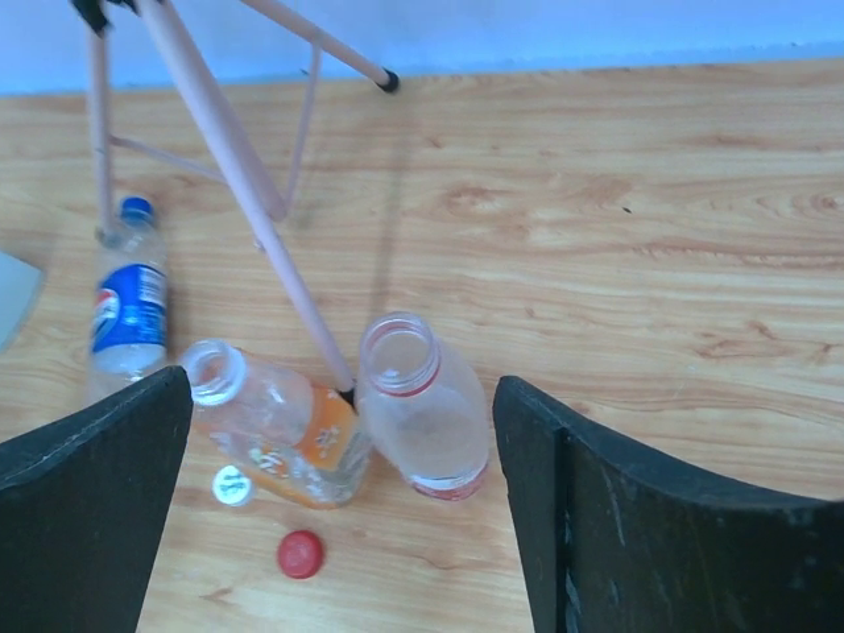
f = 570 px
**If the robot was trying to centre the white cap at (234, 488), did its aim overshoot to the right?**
yes

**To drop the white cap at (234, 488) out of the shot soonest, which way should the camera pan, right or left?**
right

